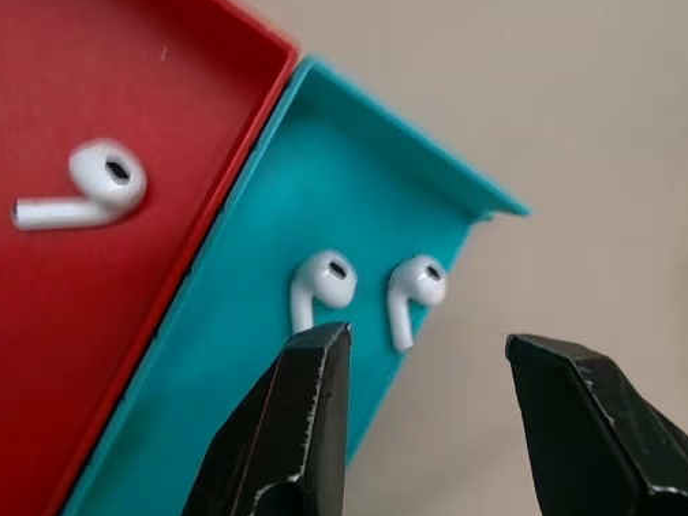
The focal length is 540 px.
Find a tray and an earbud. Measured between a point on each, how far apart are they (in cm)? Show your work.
Tray: at (153, 67), depth ≈ 13.3 cm
Earbud: at (105, 169), depth ≈ 12.4 cm
Gap in the image plane ≈ 2.9 cm
Depth gap = 13.3 - 12.4 = 0.9 cm
Straight-line distance = sqrt(gap in the image plane^2 + depth gap^2) = sqrt(2.9^2 + 0.9^2) = 3.0 cm
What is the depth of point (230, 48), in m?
0.133
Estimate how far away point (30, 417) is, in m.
0.133
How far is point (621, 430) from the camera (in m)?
0.068
